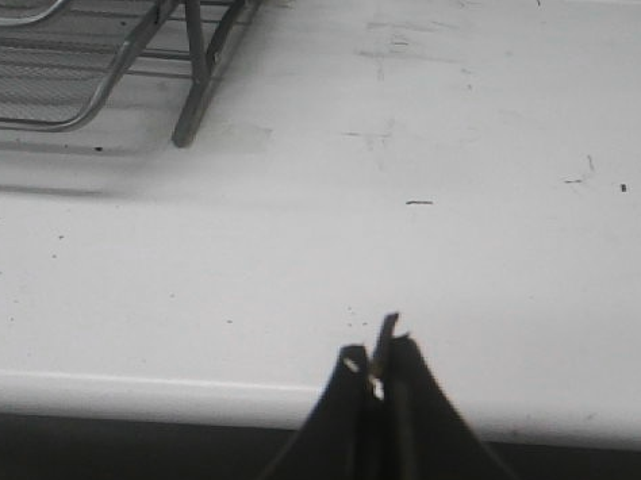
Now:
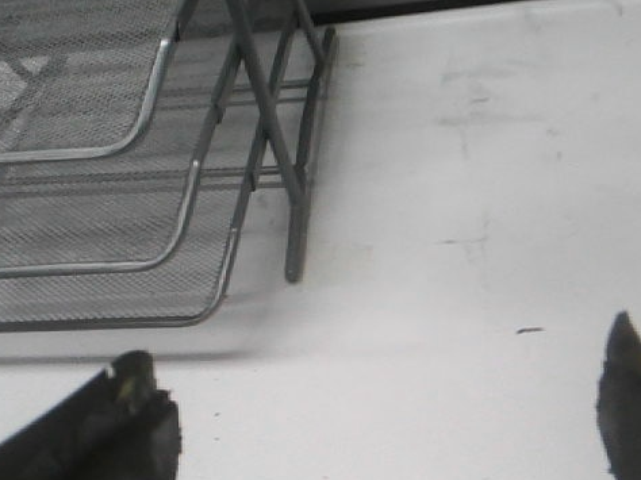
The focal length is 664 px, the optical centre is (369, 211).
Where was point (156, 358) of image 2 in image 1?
[5, 188]
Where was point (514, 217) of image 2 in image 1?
[418, 122]
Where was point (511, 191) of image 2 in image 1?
[419, 105]
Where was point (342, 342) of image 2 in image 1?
[220, 195]
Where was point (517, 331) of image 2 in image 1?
[406, 203]
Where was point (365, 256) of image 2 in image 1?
[262, 135]
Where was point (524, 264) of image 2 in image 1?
[421, 155]
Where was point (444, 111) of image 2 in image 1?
[364, 46]
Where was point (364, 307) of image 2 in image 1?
[251, 171]
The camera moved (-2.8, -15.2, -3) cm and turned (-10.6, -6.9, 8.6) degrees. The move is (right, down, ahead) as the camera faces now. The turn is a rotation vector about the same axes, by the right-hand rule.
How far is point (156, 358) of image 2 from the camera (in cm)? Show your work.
Same point in image 1: (5, 188)
Lens distortion: small
Without the rotation = (5, 188) rotated by (10.6, 6.9, -8.6) degrees = (90, 115)
Parallax in y = 115 - 358 = -243 px
Pixels from centre = 115 - 211 = -96 px
Depth = (focal length · move down - pixels from centre · move ahead) / parallax = (664 · (-15.2) - (-96) · (-3)) / (-243) = (-10092.8 - 288) / (-243) = -10380.8 / (-243) = 42.7 cm
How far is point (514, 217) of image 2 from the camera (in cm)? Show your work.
Same point in image 1: (418, 122)
Lens distortion: small
Without the rotation = (418, 122) rotated by (10.6, 6.9, -8.6) degrees = (479, -23)
Parallax in y = -23 - 217 = -240 px
Pixels from centre = -23 - 211 = -234 px
Depth = (focal length · move down - pixels from centre · move ahead) / parallax = (664 · (-15.2) - (-234) · (-3)) / (-240) = (-10092.8 - 702) / (-240) = -10794.8 / (-240) = 45.0 cm
